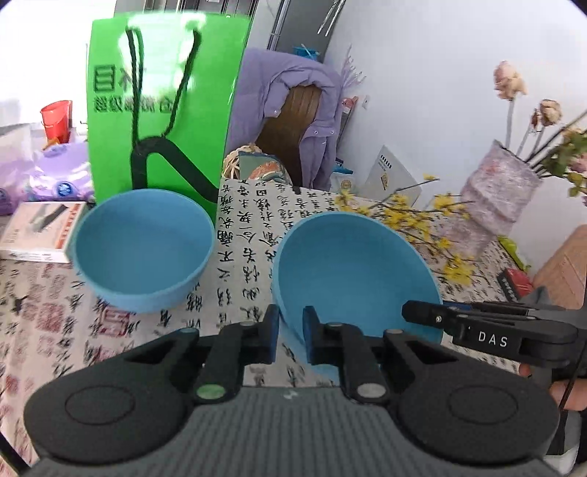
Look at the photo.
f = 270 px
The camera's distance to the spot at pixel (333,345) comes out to 9 cm.
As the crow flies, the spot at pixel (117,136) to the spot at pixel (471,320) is 37 cm.
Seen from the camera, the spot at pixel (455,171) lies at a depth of 93 cm.
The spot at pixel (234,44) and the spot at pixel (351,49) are 217 cm apart.
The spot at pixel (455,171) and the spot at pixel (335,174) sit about 81 cm from each other.
